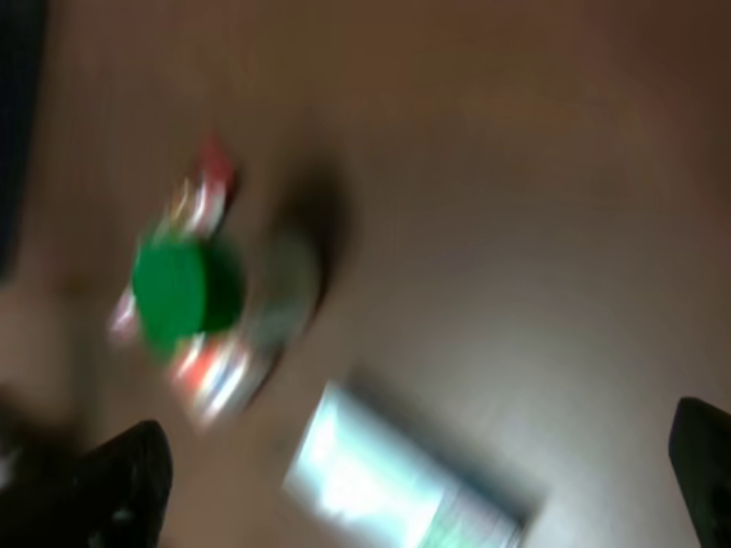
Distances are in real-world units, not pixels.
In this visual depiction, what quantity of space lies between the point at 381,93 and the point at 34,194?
1.423 ft

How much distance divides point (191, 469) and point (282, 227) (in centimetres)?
20.7

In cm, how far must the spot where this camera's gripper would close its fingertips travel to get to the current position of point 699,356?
16.5

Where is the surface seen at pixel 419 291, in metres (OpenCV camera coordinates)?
(0.031, 0.010, 0.273)

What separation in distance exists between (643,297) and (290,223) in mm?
214

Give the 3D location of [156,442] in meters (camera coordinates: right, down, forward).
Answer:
(-0.039, 0.032, 0.096)

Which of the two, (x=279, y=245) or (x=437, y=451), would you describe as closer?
(x=437, y=451)

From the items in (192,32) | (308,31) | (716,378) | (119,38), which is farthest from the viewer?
(119,38)

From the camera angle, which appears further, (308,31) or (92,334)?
(92,334)

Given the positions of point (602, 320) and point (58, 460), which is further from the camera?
point (58, 460)

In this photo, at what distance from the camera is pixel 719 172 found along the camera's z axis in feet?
0.620

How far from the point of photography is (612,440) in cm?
21.4

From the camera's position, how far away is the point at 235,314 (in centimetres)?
26.3

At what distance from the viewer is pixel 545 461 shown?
0.232 m

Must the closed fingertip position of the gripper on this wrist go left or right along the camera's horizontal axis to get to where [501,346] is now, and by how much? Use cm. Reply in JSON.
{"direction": "right", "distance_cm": 6.1}

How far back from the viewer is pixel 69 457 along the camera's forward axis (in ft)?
1.655

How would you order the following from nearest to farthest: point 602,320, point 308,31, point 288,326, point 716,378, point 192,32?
point 716,378
point 602,320
point 288,326
point 308,31
point 192,32

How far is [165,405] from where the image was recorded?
412mm

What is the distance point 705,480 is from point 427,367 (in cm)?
19.3

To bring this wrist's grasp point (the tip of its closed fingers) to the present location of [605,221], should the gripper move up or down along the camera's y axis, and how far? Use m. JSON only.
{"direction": "up", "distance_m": 0.058}

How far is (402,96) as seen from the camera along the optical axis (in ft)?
0.911

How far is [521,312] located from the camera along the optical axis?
239 mm

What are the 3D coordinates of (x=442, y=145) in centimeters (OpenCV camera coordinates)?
(4.2, -6.9, 26.3)

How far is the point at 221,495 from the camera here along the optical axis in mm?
373

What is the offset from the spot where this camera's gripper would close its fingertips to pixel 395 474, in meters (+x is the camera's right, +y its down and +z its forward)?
(0.009, 0.080, 0.188)

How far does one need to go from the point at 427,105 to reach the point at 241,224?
0.160 meters

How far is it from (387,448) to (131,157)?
1.070 feet
